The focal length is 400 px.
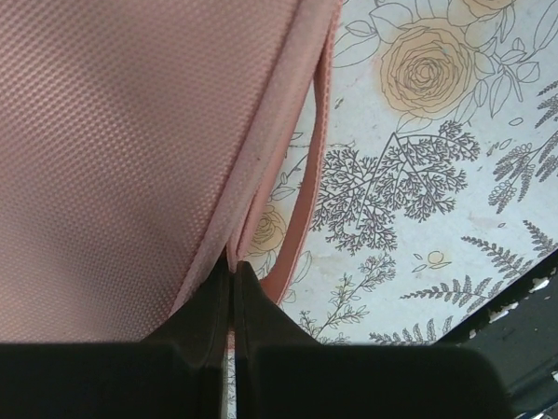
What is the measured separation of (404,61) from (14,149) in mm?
157

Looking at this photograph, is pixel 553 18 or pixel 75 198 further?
pixel 553 18

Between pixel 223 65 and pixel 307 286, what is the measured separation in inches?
5.87

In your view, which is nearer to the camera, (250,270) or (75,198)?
(75,198)

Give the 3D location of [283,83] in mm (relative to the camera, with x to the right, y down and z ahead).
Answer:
(1, -29, 94)

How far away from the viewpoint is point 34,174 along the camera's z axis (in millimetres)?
105

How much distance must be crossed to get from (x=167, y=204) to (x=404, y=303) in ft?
0.52

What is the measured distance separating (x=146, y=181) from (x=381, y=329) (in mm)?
169

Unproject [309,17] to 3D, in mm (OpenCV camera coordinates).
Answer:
(7, -43, 91)

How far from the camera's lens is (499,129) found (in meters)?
0.19

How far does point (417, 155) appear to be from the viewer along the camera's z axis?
0.637ft

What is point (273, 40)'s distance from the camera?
91mm

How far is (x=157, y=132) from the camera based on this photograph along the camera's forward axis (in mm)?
98

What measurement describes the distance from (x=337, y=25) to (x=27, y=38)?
12.7 centimetres

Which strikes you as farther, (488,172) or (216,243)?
(488,172)

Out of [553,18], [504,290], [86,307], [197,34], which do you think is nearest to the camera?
[197,34]

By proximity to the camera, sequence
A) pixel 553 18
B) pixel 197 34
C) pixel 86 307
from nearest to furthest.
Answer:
pixel 197 34 → pixel 86 307 → pixel 553 18

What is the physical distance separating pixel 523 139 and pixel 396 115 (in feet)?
0.19

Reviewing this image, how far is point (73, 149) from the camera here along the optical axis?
101 mm

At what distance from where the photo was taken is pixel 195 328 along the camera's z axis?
0.08 metres

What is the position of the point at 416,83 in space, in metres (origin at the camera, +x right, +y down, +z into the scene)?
(0.060, -0.056, 0.184)

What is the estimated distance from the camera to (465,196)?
19.9 centimetres

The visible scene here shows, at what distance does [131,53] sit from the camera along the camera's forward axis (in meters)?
0.09
